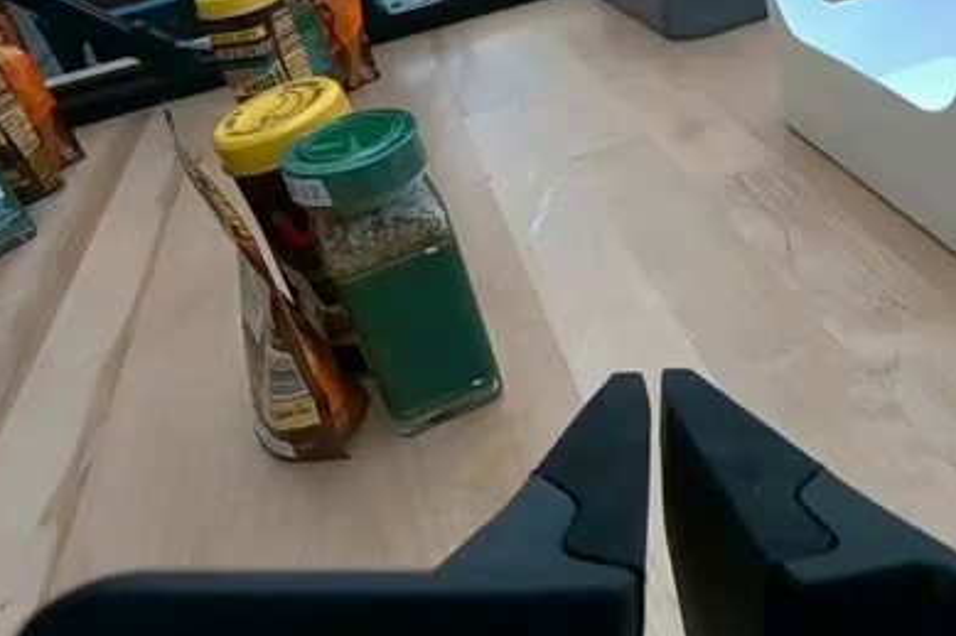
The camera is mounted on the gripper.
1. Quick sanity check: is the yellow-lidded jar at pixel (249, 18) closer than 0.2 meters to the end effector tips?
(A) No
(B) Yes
(A)
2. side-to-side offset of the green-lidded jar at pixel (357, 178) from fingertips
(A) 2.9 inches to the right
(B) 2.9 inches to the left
(B)
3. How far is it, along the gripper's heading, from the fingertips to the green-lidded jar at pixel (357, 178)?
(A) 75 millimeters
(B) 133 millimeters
(B)
